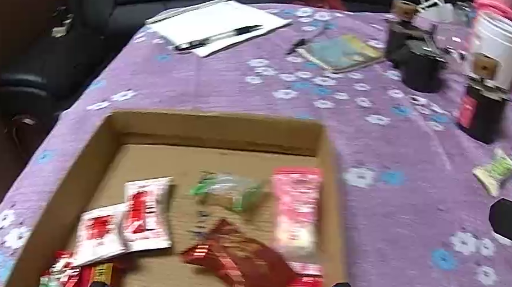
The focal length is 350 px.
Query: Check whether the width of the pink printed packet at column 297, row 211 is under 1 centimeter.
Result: no
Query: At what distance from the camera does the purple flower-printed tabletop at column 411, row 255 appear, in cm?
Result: 22.9 centimeters
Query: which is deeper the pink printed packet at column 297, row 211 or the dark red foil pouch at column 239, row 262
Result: the pink printed packet
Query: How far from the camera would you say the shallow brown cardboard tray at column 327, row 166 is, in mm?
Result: 262 millimeters
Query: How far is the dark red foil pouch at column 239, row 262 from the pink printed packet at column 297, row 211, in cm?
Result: 6.5 centimeters
